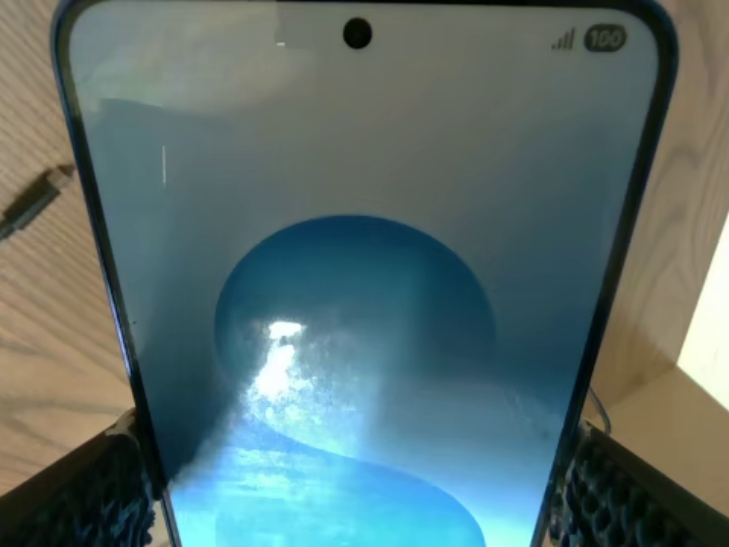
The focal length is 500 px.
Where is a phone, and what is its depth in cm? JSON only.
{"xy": [365, 161], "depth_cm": 6.7}
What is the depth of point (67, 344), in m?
0.274
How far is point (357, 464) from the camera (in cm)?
9.1
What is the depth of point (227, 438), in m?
0.090
